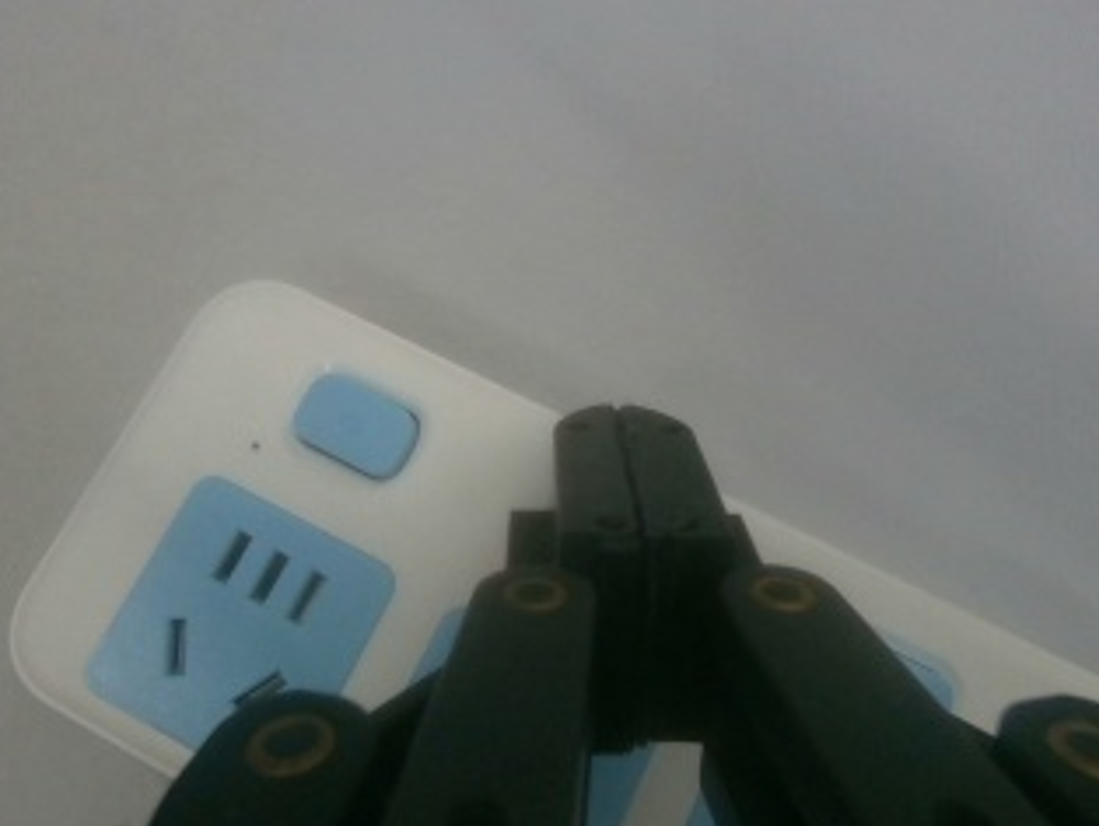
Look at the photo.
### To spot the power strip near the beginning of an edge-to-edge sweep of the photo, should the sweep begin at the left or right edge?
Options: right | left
left

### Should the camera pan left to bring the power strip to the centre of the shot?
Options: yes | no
yes

